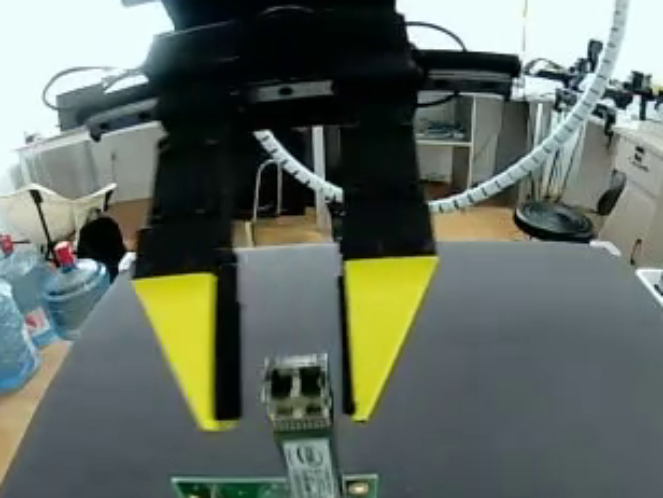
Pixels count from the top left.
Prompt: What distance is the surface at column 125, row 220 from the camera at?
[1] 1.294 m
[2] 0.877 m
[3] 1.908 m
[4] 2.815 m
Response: 4

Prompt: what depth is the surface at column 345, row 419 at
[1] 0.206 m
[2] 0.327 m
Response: 2

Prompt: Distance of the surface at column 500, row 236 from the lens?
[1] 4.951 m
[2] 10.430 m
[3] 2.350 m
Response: 3

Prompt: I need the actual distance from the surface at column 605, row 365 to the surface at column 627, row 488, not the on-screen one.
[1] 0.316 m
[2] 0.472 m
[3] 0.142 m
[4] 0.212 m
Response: 3

